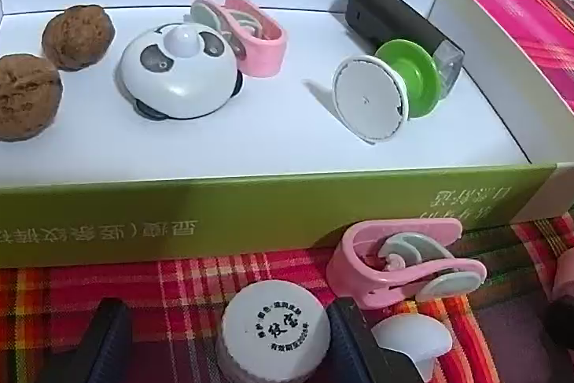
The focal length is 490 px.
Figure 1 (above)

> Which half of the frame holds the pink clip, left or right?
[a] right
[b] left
[a]
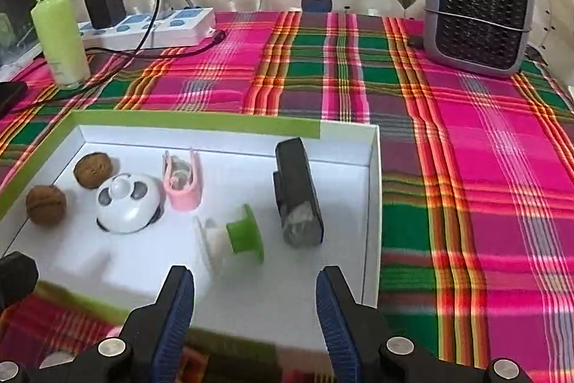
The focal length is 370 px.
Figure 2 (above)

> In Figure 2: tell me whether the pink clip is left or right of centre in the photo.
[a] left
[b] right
[a]
